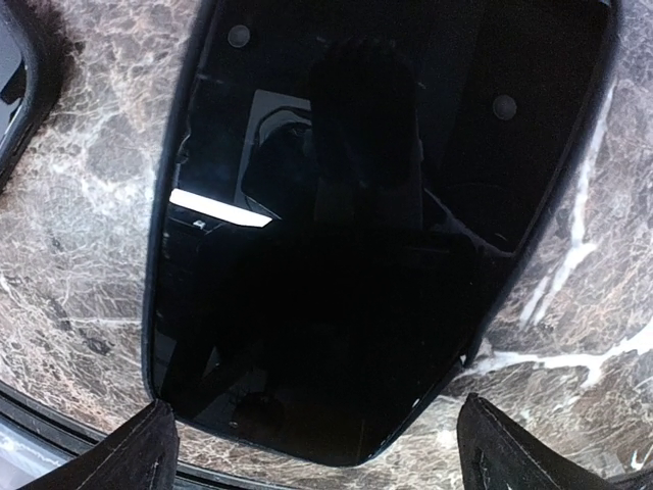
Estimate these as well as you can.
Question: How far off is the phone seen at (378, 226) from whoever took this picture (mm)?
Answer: About 77mm.

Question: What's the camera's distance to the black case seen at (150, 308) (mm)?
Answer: About 91mm.

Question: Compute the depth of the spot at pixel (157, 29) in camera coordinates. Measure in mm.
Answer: About 61mm.

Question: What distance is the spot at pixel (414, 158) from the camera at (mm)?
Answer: About 70mm.

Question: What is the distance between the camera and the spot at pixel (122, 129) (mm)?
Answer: About 71mm.

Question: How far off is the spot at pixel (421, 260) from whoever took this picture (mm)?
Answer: About 80mm.

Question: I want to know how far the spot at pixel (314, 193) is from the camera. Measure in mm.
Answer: About 74mm.

